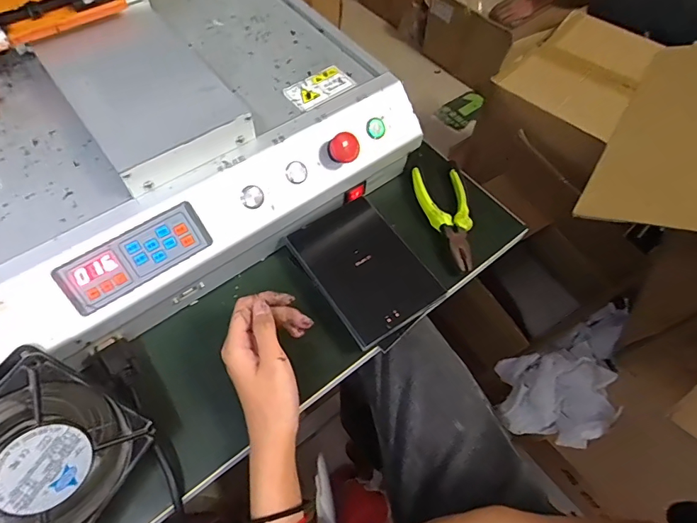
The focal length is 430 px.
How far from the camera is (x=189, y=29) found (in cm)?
48.1

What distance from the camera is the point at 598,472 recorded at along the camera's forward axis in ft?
2.461

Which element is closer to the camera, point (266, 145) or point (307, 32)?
point (266, 145)

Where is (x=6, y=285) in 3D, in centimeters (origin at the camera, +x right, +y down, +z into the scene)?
(-25.5, 1.8, 32.0)

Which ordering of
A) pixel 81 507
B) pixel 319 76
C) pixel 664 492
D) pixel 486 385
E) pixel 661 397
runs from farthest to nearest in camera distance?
pixel 486 385, pixel 664 492, pixel 661 397, pixel 319 76, pixel 81 507

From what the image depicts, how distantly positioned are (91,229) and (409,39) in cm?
187.7

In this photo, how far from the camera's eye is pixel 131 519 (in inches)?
14.21

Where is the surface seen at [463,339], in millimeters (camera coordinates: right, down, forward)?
(221, 149, 826)

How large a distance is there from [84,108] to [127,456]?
293 millimetres

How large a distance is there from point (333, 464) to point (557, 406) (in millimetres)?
519

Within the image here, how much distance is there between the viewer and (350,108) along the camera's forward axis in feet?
1.415

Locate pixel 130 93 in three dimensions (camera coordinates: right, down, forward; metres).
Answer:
(-0.194, -0.149, 0.383)

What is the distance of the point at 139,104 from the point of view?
37.9 cm

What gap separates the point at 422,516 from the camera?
1.587ft

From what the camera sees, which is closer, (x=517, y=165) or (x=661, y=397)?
(x=661, y=397)

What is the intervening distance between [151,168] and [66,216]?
0.078 m

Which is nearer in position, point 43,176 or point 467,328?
point 43,176

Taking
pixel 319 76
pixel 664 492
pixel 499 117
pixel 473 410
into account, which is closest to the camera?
pixel 319 76

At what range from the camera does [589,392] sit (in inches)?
22.88

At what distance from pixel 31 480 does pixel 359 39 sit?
189.5cm

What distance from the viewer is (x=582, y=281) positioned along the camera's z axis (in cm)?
92.0

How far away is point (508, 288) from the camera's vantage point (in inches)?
38.31

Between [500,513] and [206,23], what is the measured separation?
0.563 meters
